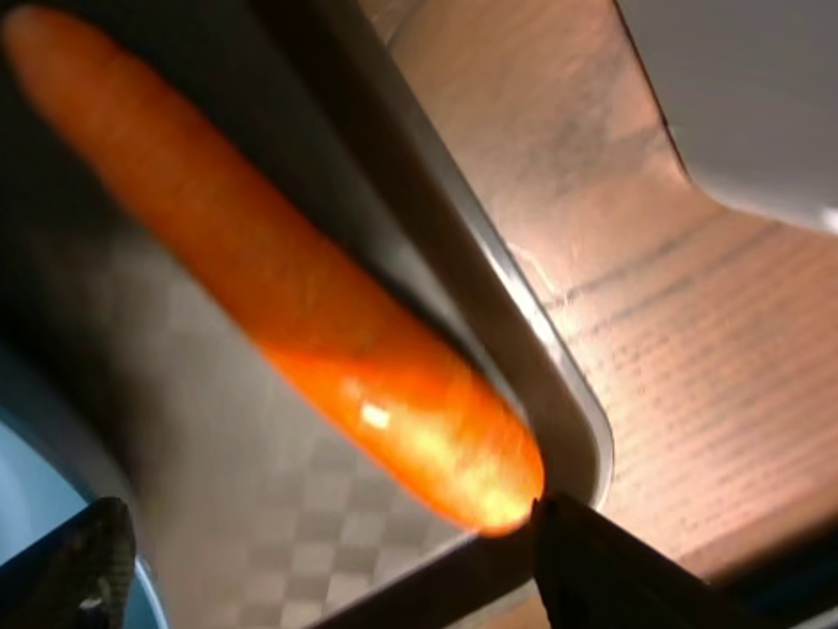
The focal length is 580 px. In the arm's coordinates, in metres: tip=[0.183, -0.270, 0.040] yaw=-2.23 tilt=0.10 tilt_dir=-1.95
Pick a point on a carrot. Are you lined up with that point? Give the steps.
Carrot: at (373, 370)
Spot straight below the gripper: (311, 381)
Offset right in the image: about 0.010 m
Offset up in the image: about 0.017 m
Image right, in the arm's axes = (cos(yaw), sin(yaw)) = (cos(-2.23), sin(-2.23)) = (-0.612, -0.790)
Image up, in the arm's axes = (-sin(yaw), cos(yaw)) = (0.790, -0.612)
Move = offset right * image right + offset up * image up = 0.010 * (-0.612, -0.790) + 0.017 * (0.790, -0.612) = (0.007, -0.018) m
Target = tip + move = (0.183, -0.270) + (0.007, -0.018) = (0.190, -0.288) m
Length of the move = sqrt(0.007^2 + (-0.018)^2) = 0.019 m
Lined up (within 0.02 m)? 0.019 < 0.02, so yes
